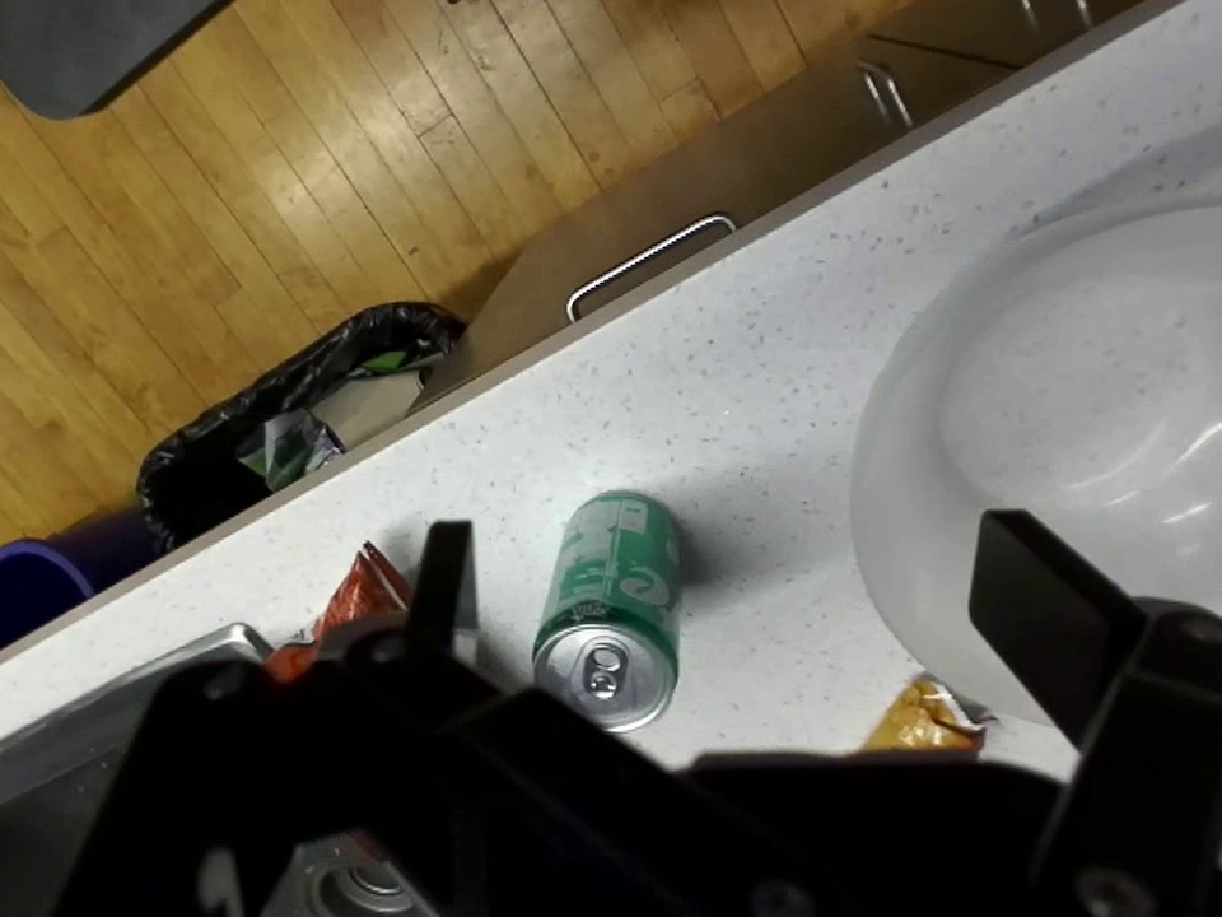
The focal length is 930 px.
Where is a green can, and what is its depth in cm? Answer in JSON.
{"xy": [607, 634], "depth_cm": 34.8}
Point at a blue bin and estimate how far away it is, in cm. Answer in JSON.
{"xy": [36, 577], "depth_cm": 130.0}
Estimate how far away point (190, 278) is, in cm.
126.5
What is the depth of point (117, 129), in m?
1.194
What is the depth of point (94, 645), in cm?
50.1
